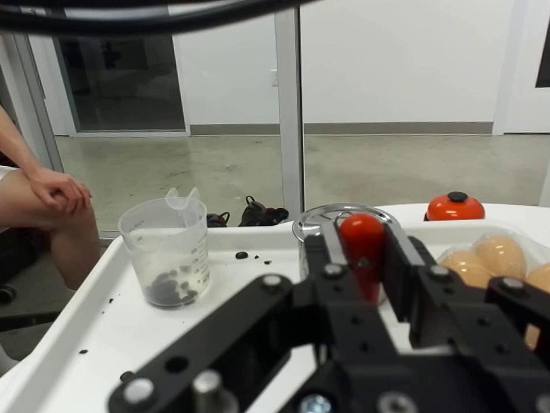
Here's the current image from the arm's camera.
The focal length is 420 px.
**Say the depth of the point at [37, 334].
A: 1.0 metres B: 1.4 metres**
B

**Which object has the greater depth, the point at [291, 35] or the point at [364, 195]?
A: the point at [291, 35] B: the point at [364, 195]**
B

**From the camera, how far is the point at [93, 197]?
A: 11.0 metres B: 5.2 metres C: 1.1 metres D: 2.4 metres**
D

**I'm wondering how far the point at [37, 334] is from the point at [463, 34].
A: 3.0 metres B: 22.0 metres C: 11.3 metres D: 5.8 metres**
A

